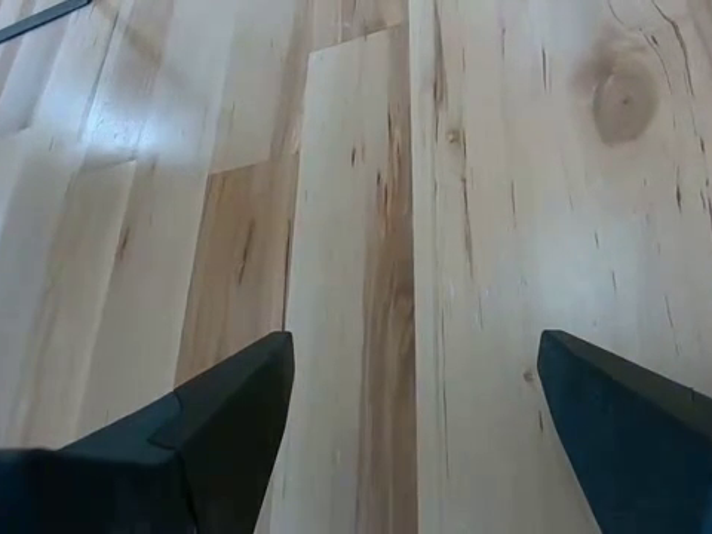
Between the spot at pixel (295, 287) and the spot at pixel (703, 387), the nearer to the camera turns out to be the spot at pixel (703, 387).
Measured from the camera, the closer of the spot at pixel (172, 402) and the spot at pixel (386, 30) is the spot at pixel (172, 402).
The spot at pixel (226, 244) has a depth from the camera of 18 cm.
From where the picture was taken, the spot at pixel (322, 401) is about 14 cm away.
